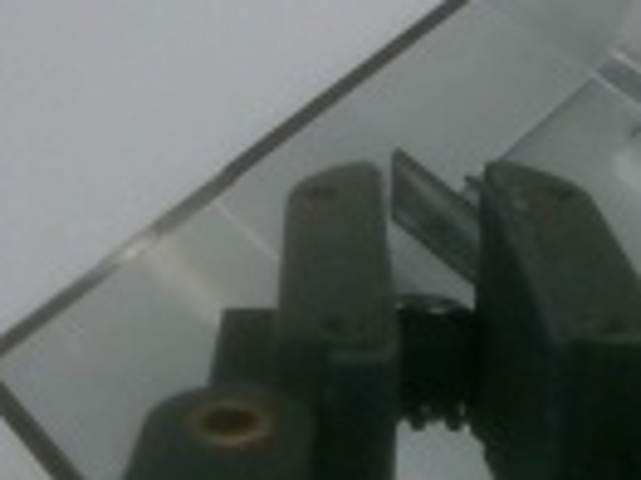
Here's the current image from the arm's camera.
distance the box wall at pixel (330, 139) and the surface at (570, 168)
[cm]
5.8 cm.
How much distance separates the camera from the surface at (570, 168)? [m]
0.175 m.
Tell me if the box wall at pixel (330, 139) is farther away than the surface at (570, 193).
Yes.
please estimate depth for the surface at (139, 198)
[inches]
7.0 in.
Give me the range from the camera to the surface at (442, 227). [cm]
15.4 cm.
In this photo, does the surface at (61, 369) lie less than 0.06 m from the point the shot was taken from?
No.
